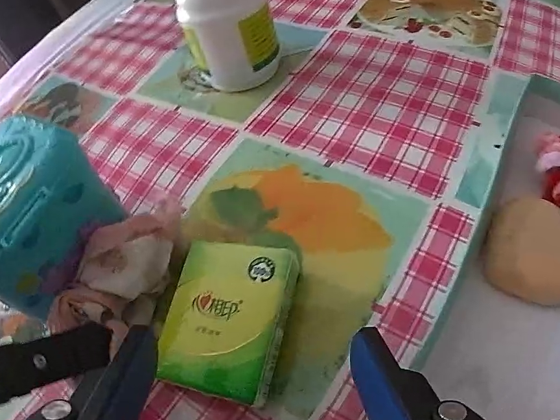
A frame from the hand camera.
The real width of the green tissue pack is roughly 4.9 cm.
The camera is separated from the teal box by 13.5 cm.
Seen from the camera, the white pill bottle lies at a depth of 21.4 cm.
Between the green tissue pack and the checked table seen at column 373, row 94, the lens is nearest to the green tissue pack.
